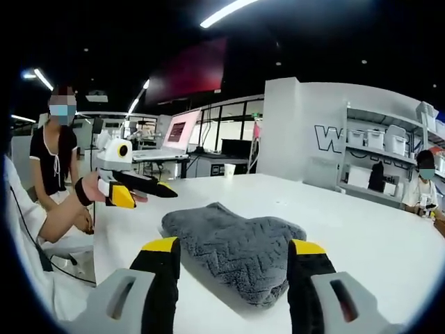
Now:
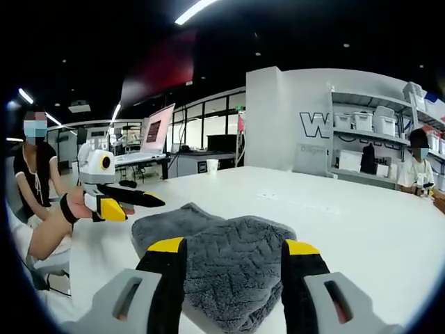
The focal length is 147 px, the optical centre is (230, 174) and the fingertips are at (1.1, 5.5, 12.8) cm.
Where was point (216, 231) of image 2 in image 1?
[243, 226]
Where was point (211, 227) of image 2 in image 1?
[238, 223]
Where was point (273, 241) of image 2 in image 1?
[289, 237]
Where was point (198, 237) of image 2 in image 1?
[230, 230]
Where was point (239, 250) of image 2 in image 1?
[263, 242]
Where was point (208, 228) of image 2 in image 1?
[236, 224]
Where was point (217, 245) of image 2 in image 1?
[246, 237]
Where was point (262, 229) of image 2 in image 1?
[281, 228]
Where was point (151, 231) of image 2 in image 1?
[185, 223]
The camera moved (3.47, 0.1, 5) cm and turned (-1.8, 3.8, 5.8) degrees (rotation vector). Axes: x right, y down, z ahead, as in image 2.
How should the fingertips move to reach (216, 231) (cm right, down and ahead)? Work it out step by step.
In image 1: (243, 226)
Lens distortion: too large to triangulate
Depth: about 18.6 cm
Right of the camera: about -1.9 cm
Down from the camera: about 7.6 cm
From the fingertips = (right, down, depth) - fingertips = (-1.9, 7.6, 18.6) - (1.1, 5.5, 12.8) = (-3.0, 2.1, 5.8) cm
Between the fingers? no
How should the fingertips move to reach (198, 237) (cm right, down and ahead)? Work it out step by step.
In image 1: (230, 230)
Lens distortion: too large to triangulate
Depth: about 17.3 cm
Right of the camera: about -4.1 cm
Down from the camera: about 8.1 cm
From the fingertips = (right, down, depth) - fingertips = (-4.1, 8.1, 17.3) - (1.1, 5.5, 12.8) = (-5.2, 2.6, 4.5) cm
Between the fingers? no
